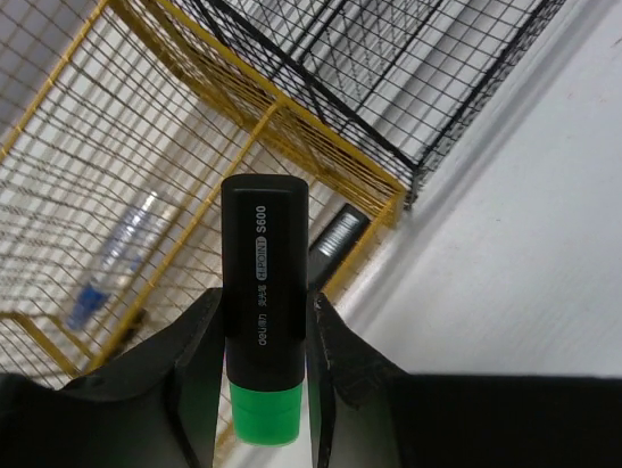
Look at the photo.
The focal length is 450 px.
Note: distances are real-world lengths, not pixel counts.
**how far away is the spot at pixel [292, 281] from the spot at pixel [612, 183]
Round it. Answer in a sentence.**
Taking depth into account, the spot at pixel [612, 183] and the spot at pixel [292, 281] are 31 cm apart.

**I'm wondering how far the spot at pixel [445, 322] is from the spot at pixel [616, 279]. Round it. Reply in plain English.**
Straight-line distance, the spot at pixel [616, 279] to the spot at pixel [445, 322]: 12 cm.

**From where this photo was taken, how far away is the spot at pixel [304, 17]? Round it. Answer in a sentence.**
The distance between the lens and the spot at pixel [304, 17] is 40 cm.

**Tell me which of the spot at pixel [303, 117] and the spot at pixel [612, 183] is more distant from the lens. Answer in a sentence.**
Seen from the camera, of the spot at pixel [303, 117] and the spot at pixel [612, 183] the further one is the spot at pixel [612, 183].

